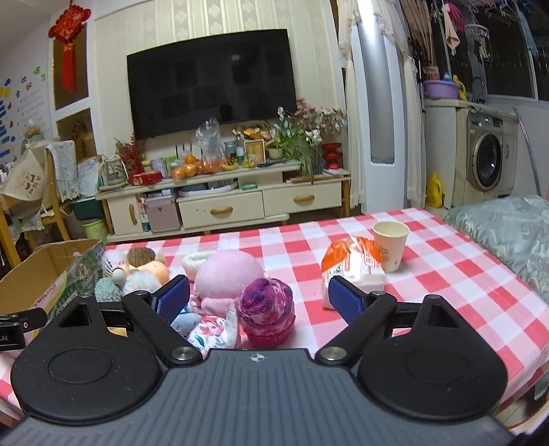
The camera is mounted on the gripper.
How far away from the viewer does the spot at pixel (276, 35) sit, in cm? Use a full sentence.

The spot at pixel (276, 35) appears at a camera distance of 137.6 centimeters.

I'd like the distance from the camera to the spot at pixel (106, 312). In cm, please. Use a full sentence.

The estimated depth of the spot at pixel (106, 312) from the camera is 8.2 centimeters.

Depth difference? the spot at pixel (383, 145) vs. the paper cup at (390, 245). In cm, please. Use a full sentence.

Taking the paper cup at (390, 245) as the reference, the spot at pixel (383, 145) is farther away by 102.7 centimeters.

